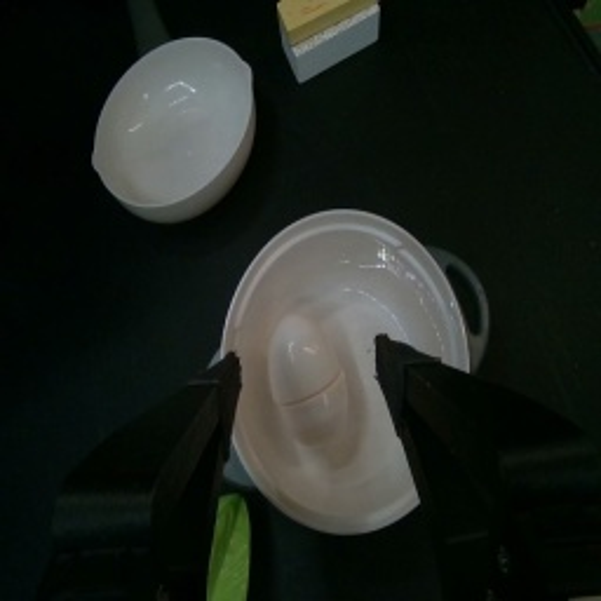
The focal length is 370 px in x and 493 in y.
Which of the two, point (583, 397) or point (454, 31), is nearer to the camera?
point (583, 397)

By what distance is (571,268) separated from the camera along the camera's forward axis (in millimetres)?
224

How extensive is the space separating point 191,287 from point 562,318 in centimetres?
23.4

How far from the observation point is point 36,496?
0.756ft

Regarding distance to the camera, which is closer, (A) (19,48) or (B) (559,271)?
(B) (559,271)

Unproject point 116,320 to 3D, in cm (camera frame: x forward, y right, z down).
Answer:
(25.4, -12.9, 0.9)

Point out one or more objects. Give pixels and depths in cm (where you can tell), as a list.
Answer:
- white bowl (174,130): 28.0 cm
- pale egg (313,390)
- white pot (412,306)

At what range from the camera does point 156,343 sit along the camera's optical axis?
9.67 inches

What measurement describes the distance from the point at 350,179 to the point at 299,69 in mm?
79

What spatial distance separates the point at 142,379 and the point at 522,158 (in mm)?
277

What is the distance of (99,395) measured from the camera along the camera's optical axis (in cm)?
24.2

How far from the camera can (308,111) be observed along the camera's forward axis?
0.277 meters

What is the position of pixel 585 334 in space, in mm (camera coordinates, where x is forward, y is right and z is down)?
(214, 167, 14)

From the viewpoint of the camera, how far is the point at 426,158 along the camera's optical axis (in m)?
0.255

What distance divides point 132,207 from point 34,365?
110 millimetres

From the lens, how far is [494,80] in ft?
0.865

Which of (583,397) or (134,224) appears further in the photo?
(134,224)

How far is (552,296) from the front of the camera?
0.221m
